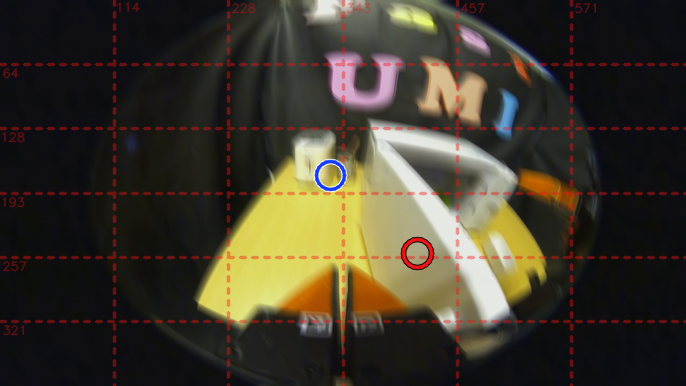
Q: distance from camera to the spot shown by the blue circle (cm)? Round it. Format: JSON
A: {"value_cm": 66}
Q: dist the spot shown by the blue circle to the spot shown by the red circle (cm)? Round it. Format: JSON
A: {"value_cm": 54}
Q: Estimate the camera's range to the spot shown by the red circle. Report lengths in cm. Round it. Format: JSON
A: {"value_cm": 15}
